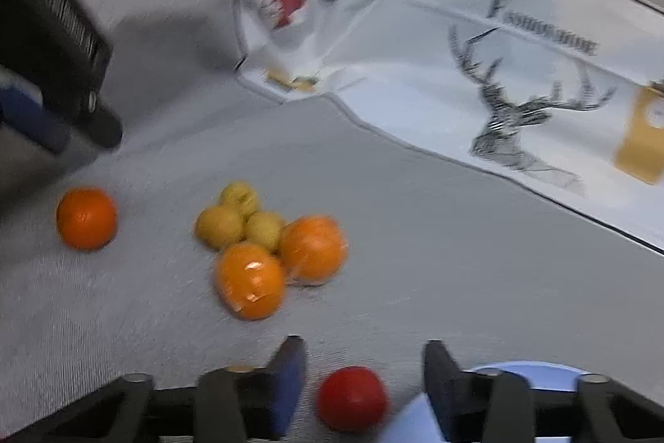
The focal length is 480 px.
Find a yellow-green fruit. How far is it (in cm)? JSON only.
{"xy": [241, 194], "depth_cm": 29.5}
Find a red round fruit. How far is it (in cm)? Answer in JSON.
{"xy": [350, 398], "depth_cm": 20.4}
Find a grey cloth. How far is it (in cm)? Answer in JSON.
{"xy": [14, 327], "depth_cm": 20.0}
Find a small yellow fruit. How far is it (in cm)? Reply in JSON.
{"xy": [219, 223], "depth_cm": 27.4}
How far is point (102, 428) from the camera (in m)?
0.074
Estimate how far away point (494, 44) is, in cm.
48.8
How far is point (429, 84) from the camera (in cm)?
51.4
